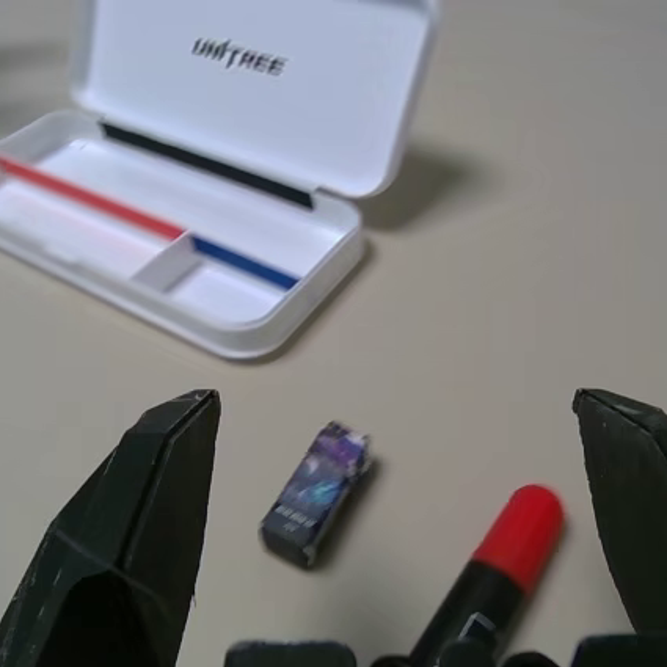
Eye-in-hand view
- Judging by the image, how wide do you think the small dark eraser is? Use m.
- 0.016 m
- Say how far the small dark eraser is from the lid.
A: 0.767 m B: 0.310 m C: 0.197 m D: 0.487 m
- C: 0.197 m
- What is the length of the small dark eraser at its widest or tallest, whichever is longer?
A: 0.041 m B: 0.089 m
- A: 0.041 m
